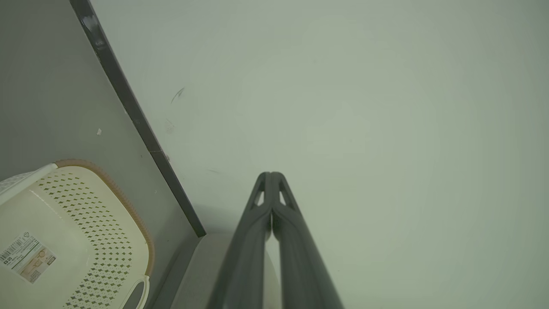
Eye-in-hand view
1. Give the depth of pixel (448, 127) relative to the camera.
around 19.2 inches
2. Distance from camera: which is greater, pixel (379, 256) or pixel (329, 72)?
pixel (379, 256)
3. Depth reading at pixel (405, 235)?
around 27.7 inches
